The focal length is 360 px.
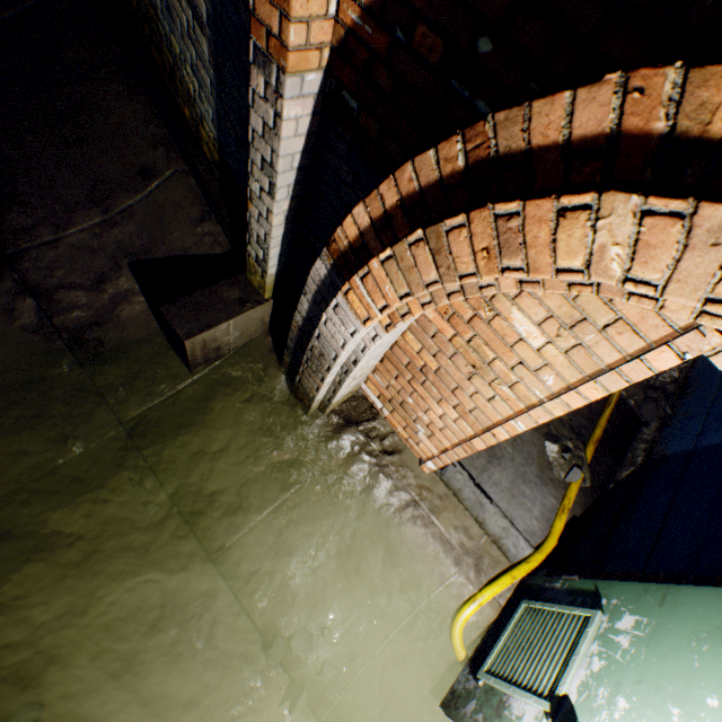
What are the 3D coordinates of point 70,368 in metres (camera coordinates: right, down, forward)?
(-2.21, 0.06, 2.75)

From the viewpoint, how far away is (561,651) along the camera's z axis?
1.98 meters

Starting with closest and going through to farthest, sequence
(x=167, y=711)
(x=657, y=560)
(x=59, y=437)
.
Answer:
1. (x=167, y=711)
2. (x=657, y=560)
3. (x=59, y=437)

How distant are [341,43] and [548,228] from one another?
47.9 inches

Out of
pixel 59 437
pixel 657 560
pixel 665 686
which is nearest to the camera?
pixel 665 686

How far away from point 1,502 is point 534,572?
3894mm

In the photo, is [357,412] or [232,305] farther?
[357,412]

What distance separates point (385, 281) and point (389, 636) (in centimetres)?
261

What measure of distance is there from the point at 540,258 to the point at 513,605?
268cm

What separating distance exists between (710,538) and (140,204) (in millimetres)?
4708

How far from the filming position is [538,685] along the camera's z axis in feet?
6.26

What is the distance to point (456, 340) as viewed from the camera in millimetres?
2057

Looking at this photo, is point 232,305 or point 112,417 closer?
point 232,305

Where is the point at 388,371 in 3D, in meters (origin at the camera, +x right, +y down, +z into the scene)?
(0.21, 0.08, 2.71)

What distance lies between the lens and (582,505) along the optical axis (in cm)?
333

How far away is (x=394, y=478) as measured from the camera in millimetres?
2887

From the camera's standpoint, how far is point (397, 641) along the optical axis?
8.63ft

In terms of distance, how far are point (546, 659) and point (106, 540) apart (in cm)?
291

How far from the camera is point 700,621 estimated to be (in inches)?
63.9

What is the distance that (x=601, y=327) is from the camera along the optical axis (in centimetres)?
145

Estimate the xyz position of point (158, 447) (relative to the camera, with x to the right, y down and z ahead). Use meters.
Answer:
(-1.57, 0.67, 2.80)

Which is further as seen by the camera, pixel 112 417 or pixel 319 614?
pixel 112 417

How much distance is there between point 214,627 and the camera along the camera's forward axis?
8.25 feet
